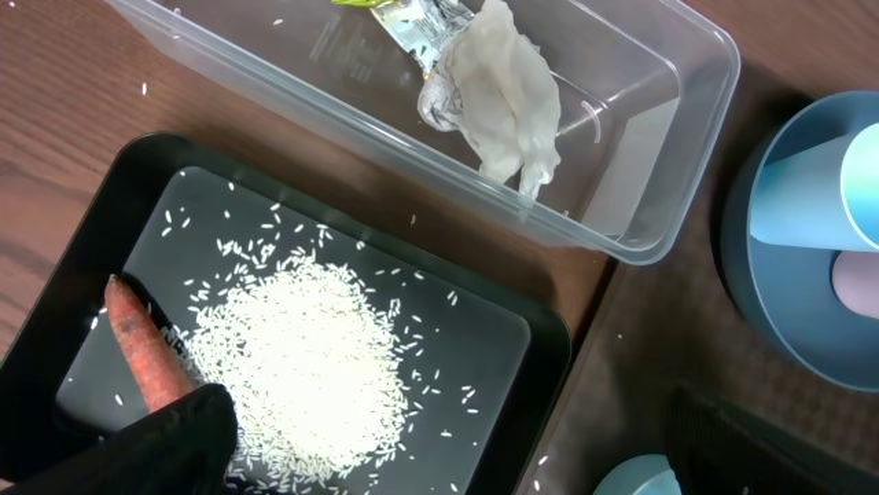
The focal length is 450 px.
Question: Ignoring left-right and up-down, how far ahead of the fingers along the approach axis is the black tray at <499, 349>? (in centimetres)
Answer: 16.7 centimetres

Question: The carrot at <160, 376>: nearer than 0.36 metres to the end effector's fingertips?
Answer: yes

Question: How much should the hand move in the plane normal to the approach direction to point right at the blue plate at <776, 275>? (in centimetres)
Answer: right: 25.3 centimetres; down: 9.3 centimetres

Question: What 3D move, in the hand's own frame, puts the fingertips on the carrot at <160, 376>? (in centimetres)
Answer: left: 15.4 centimetres; down: 9.7 centimetres; forward: 11.5 centimetres

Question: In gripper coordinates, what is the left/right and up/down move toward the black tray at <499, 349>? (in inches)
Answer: right: 1.5 inches; down: 4.7 inches

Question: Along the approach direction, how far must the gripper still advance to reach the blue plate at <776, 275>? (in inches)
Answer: 8.7 inches

